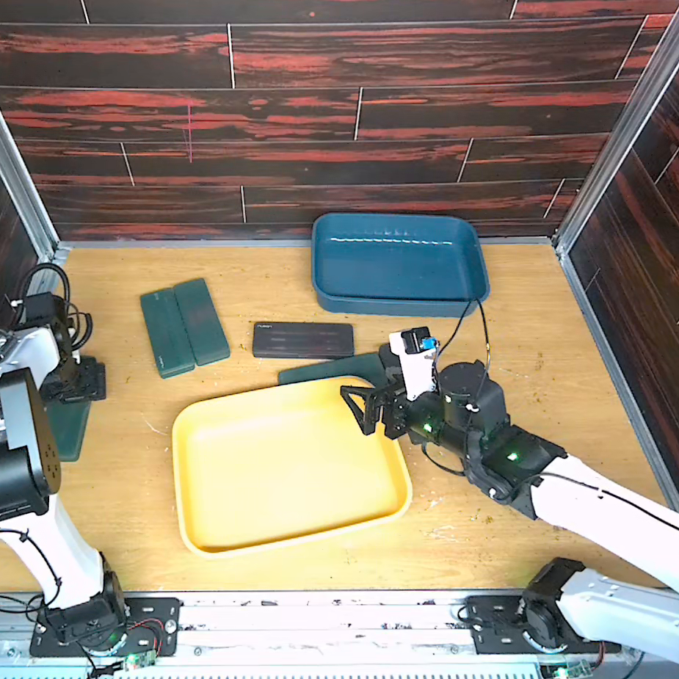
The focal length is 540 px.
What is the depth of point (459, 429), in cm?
63.0
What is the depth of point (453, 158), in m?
1.072
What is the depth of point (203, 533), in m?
0.826
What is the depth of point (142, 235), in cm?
125.2
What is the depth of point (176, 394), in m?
0.992
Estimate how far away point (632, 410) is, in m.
1.017
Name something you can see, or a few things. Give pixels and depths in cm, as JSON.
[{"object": "green pencil case", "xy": [208, 344], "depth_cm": 104.9}, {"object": "green pencil case", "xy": [169, 336], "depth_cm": 104.4}, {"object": "teal plastic tray", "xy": [409, 266], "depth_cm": 121.2}]
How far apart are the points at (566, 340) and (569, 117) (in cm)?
42.8
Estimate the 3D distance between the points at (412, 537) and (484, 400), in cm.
36.1
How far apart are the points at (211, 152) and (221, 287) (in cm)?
28.1
